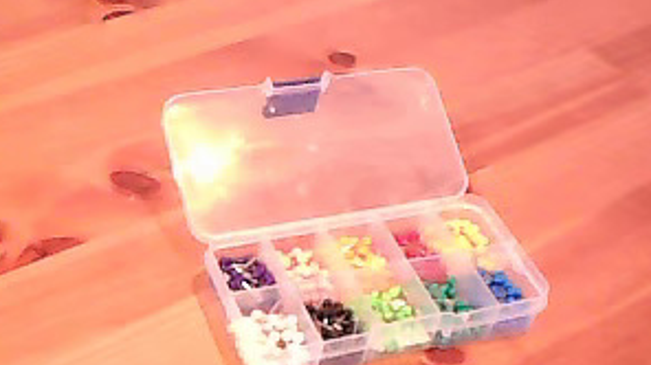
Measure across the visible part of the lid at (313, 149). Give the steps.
Actual size ≈ 13.1 cm
Edges: (174, 174), (449, 126)
Apparent size = √((449 − 174)² + (174 − 126)²) = 279 px
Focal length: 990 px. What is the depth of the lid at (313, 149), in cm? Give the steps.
Depth = focal length × actual size ÷ apparent size = 990 × 13.1 ÷ 279 = 46.5 cm
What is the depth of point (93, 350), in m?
0.371
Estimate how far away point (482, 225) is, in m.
0.428
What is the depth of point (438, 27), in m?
0.558
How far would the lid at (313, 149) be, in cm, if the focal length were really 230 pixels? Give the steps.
Depth = focal length × actual size ÷ apparent size = 230 × 13.1 ÷ 279 = 10.8 cm
